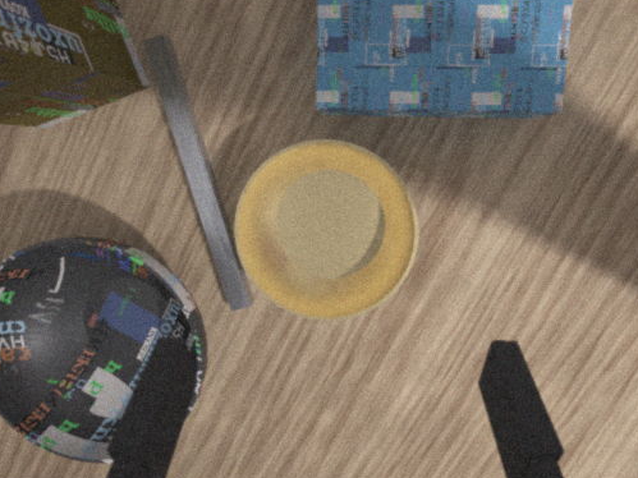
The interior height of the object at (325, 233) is 3.2 cm.
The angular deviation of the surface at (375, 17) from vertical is 90 deg.
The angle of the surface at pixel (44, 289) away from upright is 46 deg.
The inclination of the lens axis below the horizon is 76 deg.
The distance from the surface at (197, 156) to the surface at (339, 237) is 12.3 cm.
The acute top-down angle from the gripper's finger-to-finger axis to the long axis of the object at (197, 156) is 74 deg.
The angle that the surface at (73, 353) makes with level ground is 33 deg.
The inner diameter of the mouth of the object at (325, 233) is 12.3 cm.
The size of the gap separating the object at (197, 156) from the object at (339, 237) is 2.4 cm.
